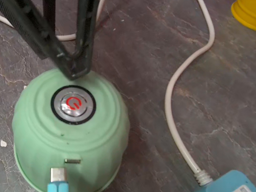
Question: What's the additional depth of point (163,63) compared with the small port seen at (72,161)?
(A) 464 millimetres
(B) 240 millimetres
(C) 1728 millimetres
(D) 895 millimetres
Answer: B

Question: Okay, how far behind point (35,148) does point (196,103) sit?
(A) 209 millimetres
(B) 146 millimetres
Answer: A

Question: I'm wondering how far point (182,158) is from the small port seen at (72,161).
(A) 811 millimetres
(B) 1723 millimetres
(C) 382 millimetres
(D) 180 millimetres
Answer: D

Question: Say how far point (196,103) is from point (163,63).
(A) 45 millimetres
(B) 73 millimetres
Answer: B

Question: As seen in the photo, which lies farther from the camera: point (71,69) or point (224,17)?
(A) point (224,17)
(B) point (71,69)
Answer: A

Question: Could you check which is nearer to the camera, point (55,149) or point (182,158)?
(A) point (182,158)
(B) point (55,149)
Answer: B

